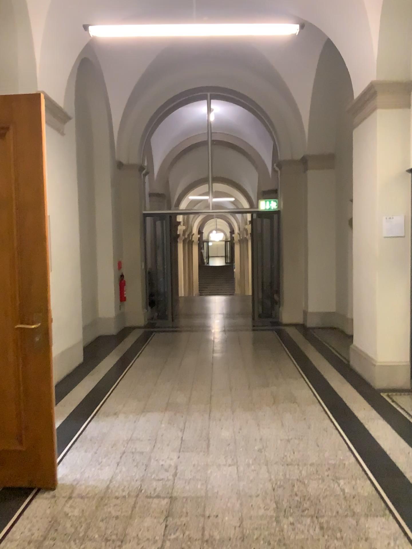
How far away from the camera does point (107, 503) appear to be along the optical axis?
261 centimetres

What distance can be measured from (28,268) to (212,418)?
2.07 meters

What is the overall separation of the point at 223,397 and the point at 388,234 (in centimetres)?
231

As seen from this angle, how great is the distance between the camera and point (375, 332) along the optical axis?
465 centimetres

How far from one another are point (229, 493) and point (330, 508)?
57 cm

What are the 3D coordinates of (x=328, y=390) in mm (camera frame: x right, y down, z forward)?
(1198, 1159, 4527)

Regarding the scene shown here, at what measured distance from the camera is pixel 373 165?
4.62 meters

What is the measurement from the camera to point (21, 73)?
4.46 metres

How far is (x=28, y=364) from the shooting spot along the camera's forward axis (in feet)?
9.06

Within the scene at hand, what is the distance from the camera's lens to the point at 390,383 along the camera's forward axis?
15.2ft

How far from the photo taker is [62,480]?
2889mm

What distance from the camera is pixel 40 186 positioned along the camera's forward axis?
267cm

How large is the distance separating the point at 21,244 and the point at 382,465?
268cm

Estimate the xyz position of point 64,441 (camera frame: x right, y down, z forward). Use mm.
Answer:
(-1070, 1269, 3447)

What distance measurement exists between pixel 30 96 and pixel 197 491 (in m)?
2.54

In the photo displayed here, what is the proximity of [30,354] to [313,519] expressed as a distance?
6.06ft

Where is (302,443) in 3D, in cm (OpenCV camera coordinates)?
(70, 125, 336)

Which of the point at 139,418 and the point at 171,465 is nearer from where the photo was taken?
the point at 171,465

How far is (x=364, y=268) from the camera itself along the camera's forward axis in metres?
4.75
